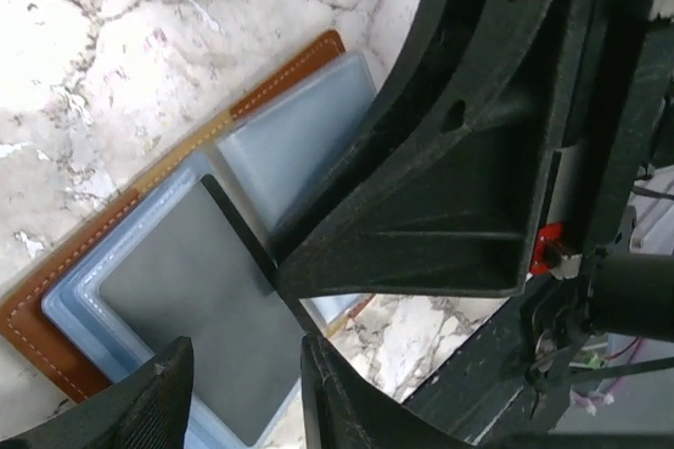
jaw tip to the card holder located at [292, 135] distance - 8 cm
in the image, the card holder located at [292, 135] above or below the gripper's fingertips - above
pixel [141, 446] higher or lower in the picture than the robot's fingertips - lower
